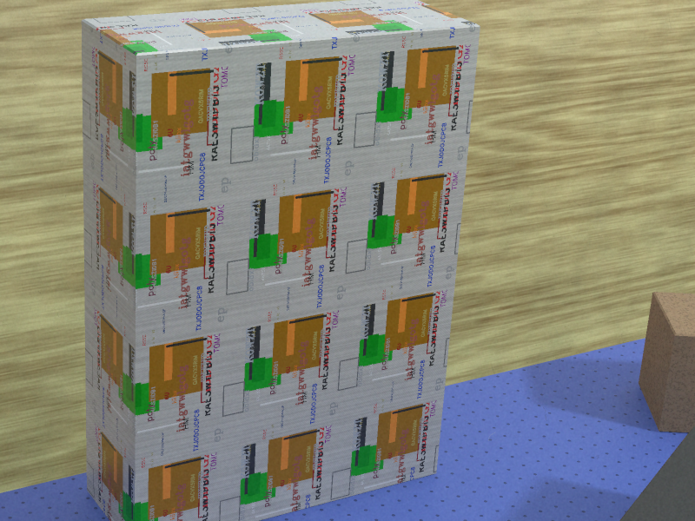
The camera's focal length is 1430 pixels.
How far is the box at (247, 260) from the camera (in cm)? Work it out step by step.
True size ≈ 17.1 cm
Edge pixels: (85, 263), (457, 258)
Apparent size = sqrt((457 - 85)^2 + (263 - 258)^2) = 372 px
Distance = focal length * true size / apparent size = 1430 * 17.1 / 372 = 65.7 cm
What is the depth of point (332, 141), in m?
0.608
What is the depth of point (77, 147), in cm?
97.7
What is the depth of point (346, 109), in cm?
60.6
